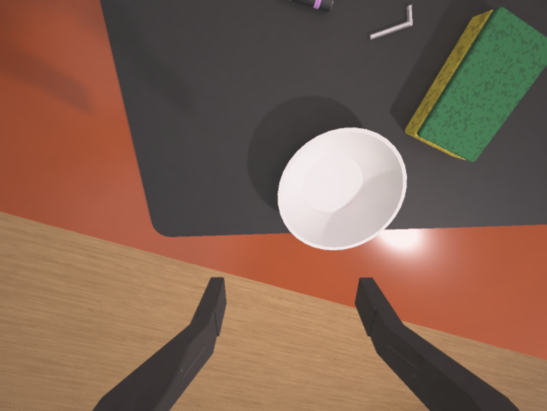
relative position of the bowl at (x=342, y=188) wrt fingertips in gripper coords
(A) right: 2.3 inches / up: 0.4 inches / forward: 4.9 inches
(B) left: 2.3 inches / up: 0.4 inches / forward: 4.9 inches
(A) right: 2.3 inches / up: 0.4 inches / forward: 4.9 inches
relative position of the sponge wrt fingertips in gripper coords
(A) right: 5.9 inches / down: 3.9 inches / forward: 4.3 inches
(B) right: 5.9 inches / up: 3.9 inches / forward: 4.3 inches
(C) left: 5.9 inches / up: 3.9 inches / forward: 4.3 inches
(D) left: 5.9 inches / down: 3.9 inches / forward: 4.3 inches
(B) right: 5.9 inches / up: 3.9 inches / forward: 4.3 inches
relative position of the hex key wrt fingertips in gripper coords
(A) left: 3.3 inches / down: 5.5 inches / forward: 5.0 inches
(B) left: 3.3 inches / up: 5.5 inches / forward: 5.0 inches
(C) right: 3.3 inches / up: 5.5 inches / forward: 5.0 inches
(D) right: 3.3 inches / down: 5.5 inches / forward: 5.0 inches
(C) right: 3.3 inches / up: 5.5 inches / forward: 5.0 inches
